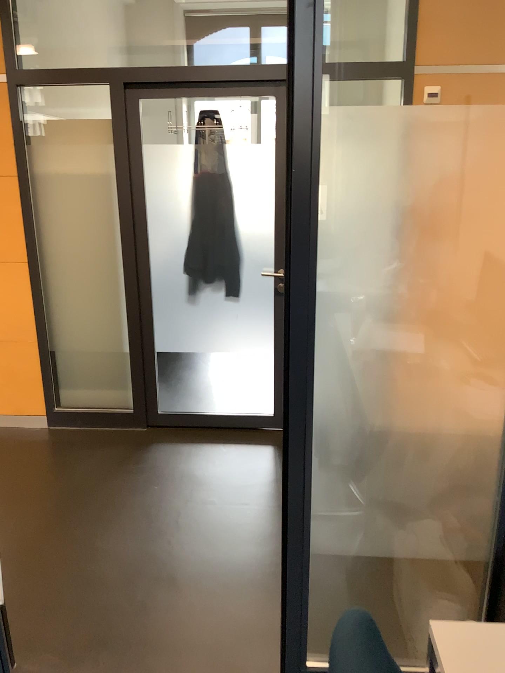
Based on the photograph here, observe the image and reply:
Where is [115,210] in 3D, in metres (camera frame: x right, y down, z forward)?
(-0.81, -0.71, 3.33)

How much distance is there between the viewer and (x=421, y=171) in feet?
4.42

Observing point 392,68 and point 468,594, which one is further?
point 392,68

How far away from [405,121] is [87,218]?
2.48m

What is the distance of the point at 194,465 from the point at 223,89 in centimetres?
208

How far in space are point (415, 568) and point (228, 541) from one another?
83 centimetres

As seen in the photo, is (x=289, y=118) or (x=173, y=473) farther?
(x=173, y=473)

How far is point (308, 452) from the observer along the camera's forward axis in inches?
61.7

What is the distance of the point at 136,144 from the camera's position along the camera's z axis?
316 centimetres

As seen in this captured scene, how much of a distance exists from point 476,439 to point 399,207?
68 cm

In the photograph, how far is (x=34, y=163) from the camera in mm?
3295

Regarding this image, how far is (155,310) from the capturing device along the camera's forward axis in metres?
3.43

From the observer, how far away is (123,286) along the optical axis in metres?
3.44

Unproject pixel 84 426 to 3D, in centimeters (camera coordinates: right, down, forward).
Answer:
(-109, 63, 365)

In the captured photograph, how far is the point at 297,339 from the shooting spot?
4.70 ft

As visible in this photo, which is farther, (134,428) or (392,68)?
(134,428)

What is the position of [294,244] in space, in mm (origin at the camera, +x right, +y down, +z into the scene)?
(105, -206, 1362)

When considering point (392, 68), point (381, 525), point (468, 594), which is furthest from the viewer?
point (392, 68)

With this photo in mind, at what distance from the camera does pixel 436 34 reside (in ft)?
9.45

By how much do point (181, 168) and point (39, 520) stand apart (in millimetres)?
2007

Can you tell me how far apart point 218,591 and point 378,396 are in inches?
39.2

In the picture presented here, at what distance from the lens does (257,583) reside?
7.41 ft

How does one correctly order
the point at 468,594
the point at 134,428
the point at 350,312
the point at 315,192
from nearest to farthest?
the point at 315,192 < the point at 350,312 < the point at 468,594 < the point at 134,428
